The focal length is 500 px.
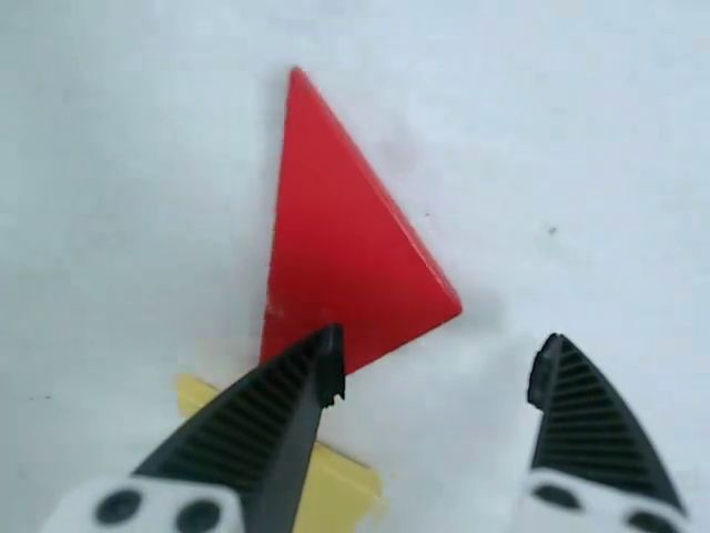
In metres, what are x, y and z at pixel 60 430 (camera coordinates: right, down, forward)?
(-0.093, 0.055, 0.163)

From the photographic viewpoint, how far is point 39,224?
0.130 meters

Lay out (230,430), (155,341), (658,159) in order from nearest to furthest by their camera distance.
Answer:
(230,430), (658,159), (155,341)

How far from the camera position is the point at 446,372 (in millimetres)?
144

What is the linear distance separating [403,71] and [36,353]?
0.430ft

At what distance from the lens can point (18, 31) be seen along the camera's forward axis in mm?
109

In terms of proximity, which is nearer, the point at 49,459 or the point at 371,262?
the point at 371,262

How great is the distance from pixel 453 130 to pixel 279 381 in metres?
0.067

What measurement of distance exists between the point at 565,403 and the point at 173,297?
0.327 feet

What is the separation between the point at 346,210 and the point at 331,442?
80 mm

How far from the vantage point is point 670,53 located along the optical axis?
4.12 inches

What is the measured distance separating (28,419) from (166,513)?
11.9 centimetres

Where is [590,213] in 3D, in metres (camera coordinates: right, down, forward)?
(0.058, -0.011, 0.121)

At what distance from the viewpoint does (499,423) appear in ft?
0.498

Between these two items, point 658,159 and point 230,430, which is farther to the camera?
point 658,159

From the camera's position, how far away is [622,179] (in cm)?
11.7

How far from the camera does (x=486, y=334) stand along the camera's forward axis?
13.8 cm

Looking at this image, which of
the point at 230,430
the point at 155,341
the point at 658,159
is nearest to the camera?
the point at 230,430

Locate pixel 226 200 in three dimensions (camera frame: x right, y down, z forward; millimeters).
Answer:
(-30, -14, 124)

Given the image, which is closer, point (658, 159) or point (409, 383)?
point (658, 159)

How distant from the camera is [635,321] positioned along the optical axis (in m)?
0.134

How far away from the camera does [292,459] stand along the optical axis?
0.322 ft
